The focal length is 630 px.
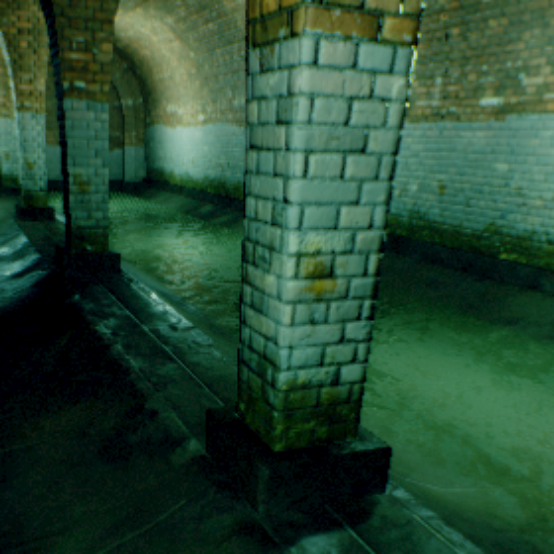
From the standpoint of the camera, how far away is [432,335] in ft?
23.2

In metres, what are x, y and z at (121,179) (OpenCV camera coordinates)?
(-5.47, -3.23, 22.06)

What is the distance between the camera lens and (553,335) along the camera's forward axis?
21.9 ft

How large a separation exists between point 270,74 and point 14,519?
231cm

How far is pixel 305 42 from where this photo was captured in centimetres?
229

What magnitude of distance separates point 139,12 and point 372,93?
15.1 m

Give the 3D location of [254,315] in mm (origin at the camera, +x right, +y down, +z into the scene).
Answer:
(-112, 181, 2734)

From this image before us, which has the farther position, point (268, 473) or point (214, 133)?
point (214, 133)

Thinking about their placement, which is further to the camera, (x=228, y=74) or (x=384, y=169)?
(x=228, y=74)

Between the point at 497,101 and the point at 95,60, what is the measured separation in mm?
4712

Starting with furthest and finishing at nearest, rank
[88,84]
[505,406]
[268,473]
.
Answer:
1. [88,84]
2. [505,406]
3. [268,473]

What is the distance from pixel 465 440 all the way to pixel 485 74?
18.1 ft

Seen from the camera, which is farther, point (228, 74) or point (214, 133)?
point (214, 133)

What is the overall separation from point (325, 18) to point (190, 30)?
14.0 meters

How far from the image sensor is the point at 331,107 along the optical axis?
2389mm

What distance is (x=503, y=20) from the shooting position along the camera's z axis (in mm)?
8034

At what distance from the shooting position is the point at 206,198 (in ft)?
54.8

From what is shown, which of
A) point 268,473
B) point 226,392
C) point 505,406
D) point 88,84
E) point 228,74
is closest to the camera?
point 268,473

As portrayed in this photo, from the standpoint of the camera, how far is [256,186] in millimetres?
2667

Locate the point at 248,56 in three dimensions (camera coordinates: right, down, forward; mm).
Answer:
(-135, -848, 2668)

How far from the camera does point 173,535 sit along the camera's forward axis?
8.31ft

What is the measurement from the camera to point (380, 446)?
274cm

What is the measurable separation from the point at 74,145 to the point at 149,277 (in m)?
2.17
